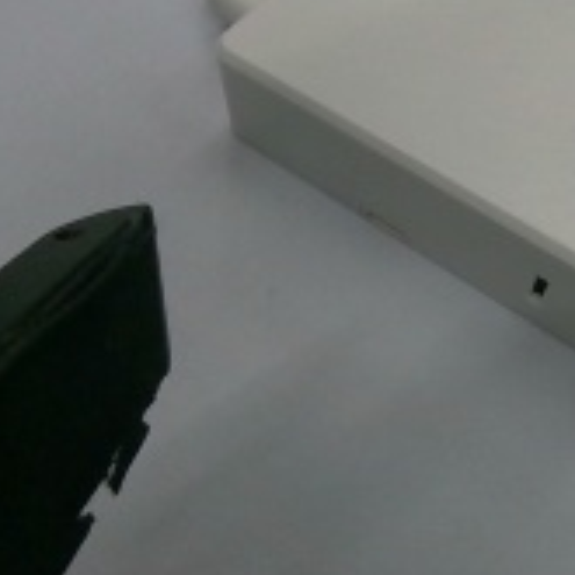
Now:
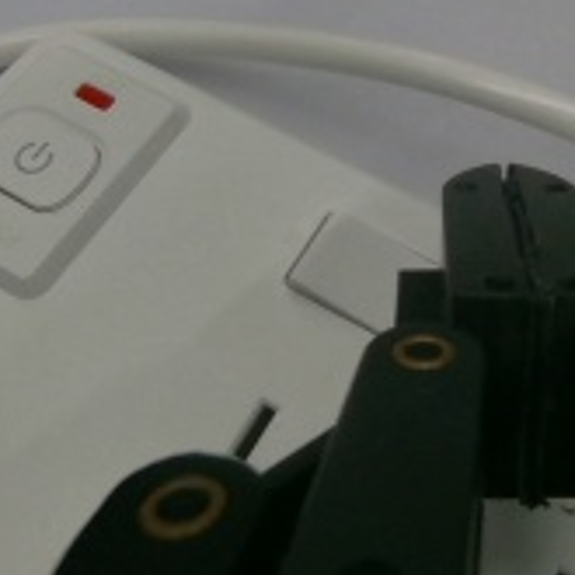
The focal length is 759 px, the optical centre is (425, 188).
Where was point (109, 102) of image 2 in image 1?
out of view
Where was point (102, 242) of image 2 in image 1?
out of view
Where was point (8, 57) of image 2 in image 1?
out of view
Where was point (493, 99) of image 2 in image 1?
out of view
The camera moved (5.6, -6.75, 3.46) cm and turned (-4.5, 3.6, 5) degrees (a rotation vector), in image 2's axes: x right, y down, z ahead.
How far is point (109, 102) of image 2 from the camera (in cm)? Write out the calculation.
In image 1: out of view, so can't triangulate
Estimated depth ~ 12.2 cm
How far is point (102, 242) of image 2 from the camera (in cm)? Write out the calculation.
In image 1: out of view, so can't triangulate
Estimated depth ~ 11.3 cm
